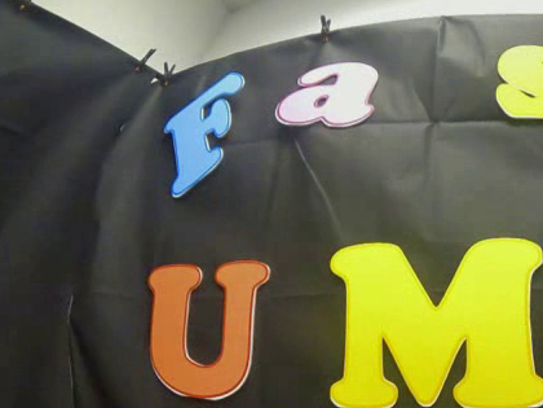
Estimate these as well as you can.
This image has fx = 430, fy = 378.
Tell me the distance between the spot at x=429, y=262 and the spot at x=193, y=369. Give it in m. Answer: Somewhere around 0.542 metres.
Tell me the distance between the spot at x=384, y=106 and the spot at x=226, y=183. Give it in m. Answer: Somewhere around 0.392 metres.
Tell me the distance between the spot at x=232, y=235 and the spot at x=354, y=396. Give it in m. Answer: Somewhere around 0.450 metres.
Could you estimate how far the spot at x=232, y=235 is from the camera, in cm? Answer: Maybe 89.4 centimetres.
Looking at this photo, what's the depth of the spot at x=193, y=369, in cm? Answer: The camera is 81.0 centimetres from the spot at x=193, y=369.
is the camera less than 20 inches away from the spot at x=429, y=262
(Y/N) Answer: N.
